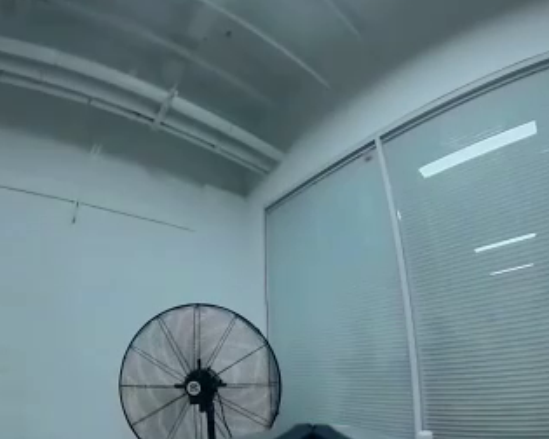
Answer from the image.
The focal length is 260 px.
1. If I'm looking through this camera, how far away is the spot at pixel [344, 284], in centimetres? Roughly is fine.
134 cm.
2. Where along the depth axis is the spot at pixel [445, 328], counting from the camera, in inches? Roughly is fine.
34 in.
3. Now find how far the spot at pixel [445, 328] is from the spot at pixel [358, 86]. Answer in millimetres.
1597 mm.
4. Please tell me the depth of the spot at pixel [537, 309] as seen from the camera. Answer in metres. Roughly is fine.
0.63 m.
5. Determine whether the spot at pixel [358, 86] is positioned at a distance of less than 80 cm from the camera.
No.
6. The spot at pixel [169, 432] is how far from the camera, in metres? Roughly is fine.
0.88 m.
